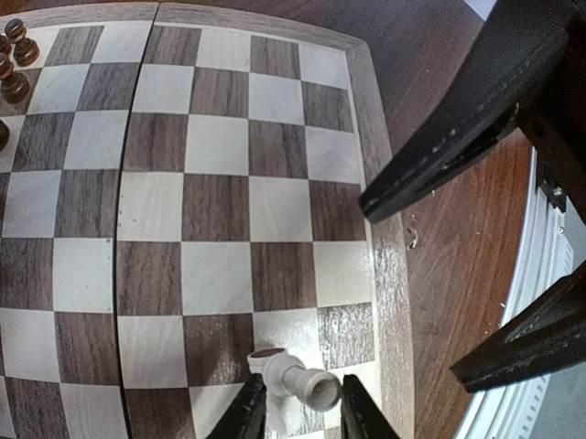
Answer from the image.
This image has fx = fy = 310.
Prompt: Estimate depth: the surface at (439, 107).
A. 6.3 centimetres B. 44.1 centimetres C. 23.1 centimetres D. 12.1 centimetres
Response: A

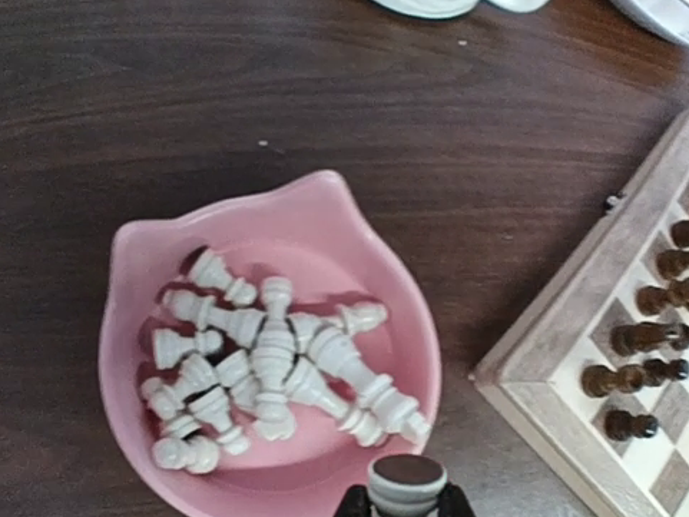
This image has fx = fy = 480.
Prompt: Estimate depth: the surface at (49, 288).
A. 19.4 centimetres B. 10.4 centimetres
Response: A

